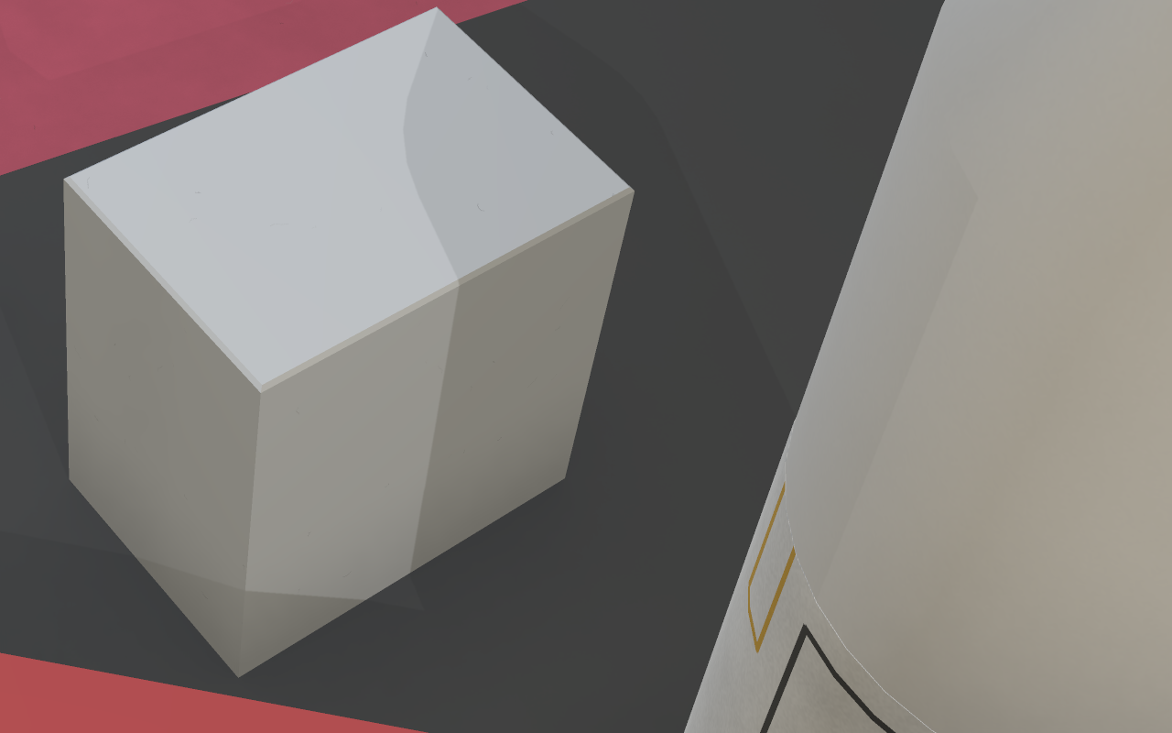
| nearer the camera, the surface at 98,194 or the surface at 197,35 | The surface at 98,194 |
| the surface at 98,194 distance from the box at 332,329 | 5.1cm |
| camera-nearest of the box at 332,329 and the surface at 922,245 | The surface at 922,245 |
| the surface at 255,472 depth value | 42.3cm |
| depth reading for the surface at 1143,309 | 24.6cm |
